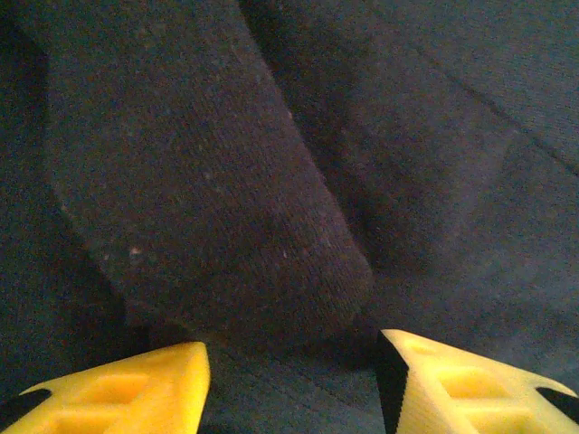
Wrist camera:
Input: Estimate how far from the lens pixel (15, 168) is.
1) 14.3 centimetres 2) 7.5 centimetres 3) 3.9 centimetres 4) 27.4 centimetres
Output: 2) 7.5 centimetres
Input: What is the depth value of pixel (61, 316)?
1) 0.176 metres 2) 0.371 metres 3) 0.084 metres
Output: 3) 0.084 metres
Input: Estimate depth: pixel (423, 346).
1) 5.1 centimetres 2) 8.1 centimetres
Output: 2) 8.1 centimetres
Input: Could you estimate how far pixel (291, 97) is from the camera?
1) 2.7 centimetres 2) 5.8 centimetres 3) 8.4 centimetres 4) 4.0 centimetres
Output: 3) 8.4 centimetres
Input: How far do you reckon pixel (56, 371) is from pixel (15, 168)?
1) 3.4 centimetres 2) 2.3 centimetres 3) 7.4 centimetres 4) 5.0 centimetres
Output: 4) 5.0 centimetres
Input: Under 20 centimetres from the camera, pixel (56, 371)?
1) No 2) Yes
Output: 2) Yes
